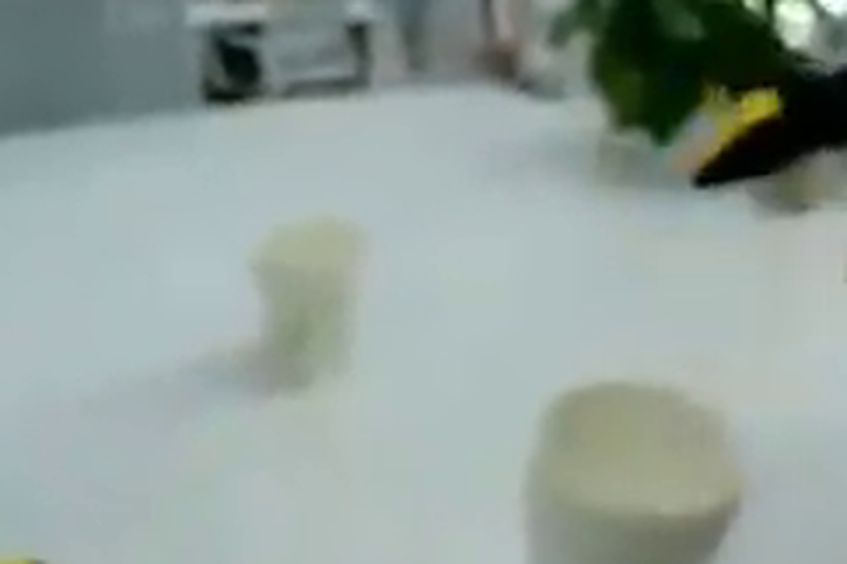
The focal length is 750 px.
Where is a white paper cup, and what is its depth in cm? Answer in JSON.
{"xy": [313, 264], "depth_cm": 42.6}
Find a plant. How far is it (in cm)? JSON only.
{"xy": [677, 29], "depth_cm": 78.1}
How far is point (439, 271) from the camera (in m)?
0.616
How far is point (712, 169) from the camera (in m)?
0.293
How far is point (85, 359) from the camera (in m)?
0.442
